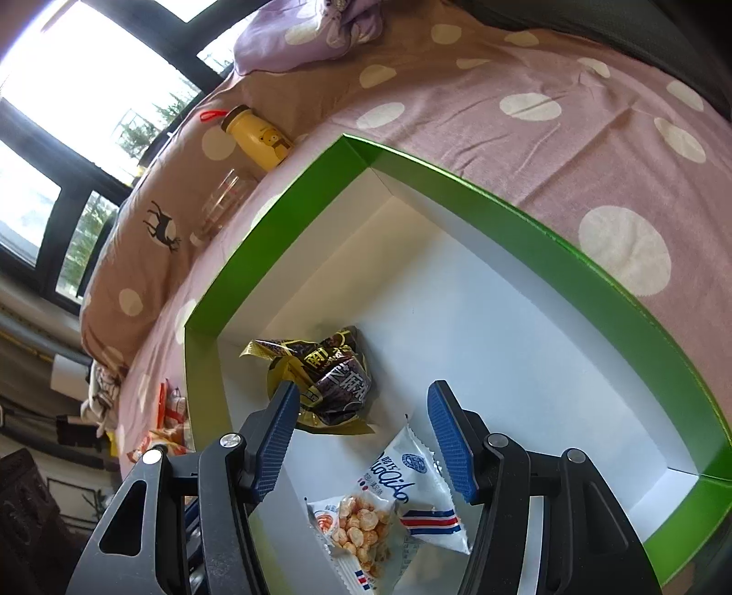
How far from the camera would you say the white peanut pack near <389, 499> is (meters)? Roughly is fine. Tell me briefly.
The camera is separated from the white peanut pack near <389, 499> by 0.09 meters.
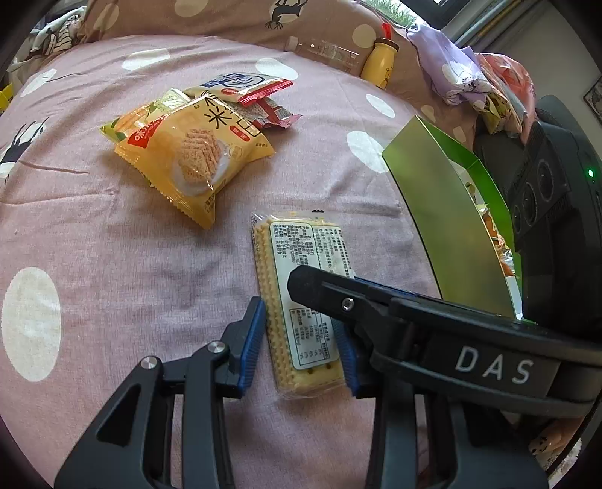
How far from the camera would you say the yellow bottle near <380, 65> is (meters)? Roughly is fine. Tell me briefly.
The camera is separated from the yellow bottle near <380, 65> by 0.40 meters.
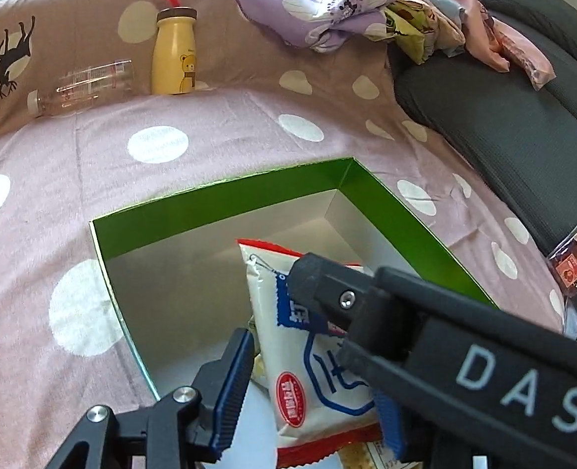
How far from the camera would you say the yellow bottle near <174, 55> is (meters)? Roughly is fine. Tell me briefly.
The camera is separated from the yellow bottle near <174, 55> by 0.36 meters.
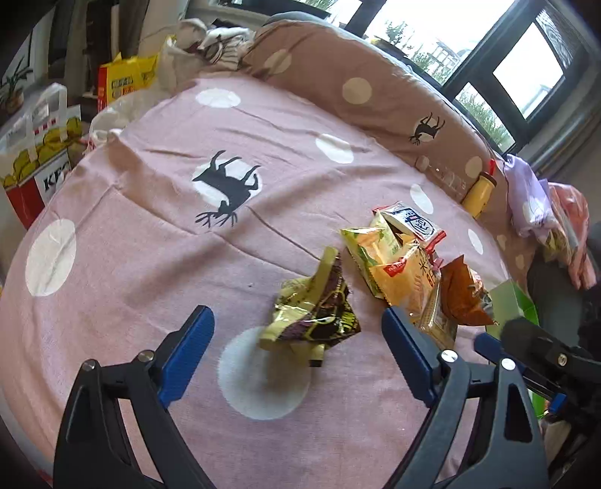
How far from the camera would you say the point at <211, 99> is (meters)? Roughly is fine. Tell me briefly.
The camera is separated from the point at <211, 99> by 0.27 meters.
